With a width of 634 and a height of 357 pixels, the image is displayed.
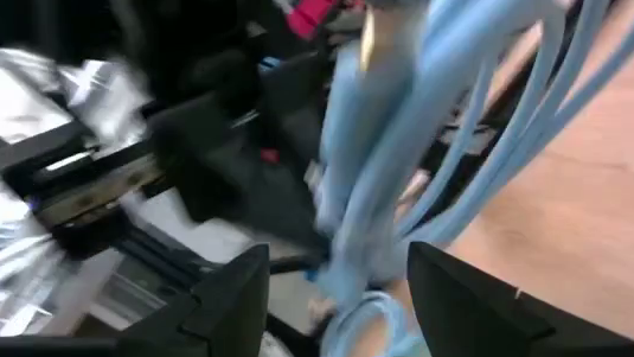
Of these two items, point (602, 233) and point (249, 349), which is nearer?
point (249, 349)

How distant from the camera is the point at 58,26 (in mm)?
179

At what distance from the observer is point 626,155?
14.66 inches

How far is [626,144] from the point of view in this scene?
38.2cm

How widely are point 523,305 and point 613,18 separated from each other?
63.3cm

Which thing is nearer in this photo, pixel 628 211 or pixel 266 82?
pixel 266 82

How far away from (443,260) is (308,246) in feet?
0.19

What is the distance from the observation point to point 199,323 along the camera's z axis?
0.196 feet

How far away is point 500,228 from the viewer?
456 millimetres

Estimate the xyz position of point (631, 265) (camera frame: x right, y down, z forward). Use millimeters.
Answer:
(243, 67, 303)

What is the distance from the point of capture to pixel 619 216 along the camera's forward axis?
0.34 metres

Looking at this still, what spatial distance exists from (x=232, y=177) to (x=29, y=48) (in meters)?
0.13

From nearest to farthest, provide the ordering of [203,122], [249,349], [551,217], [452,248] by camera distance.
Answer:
[249,349], [203,122], [551,217], [452,248]

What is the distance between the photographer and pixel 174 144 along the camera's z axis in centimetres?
14.7

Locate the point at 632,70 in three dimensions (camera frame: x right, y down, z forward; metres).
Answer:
(0.348, -0.119, 0.440)

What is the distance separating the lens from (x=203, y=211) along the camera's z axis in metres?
0.17

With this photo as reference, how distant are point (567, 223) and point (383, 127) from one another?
0.36 meters

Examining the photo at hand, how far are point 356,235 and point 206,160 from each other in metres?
0.07

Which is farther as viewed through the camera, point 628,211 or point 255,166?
point 628,211

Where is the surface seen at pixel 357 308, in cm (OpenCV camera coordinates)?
(6.0, 19.7, 57.5)

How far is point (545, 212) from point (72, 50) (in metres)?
0.44

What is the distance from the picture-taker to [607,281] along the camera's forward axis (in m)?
0.31

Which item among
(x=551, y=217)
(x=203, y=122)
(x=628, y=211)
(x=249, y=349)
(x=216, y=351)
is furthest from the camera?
(x=551, y=217)
